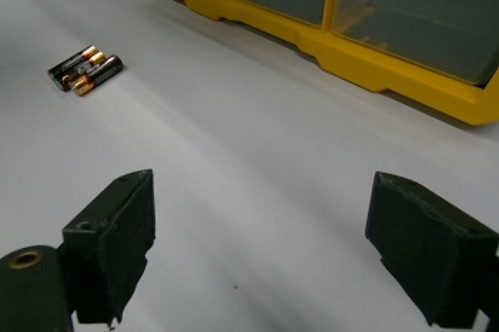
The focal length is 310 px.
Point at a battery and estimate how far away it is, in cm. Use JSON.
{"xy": [91, 80], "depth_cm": 26.9}
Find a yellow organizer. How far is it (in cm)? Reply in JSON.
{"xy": [441, 53], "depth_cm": 19.8}
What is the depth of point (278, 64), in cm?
26.9
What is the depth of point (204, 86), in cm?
25.9
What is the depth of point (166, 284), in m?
0.154
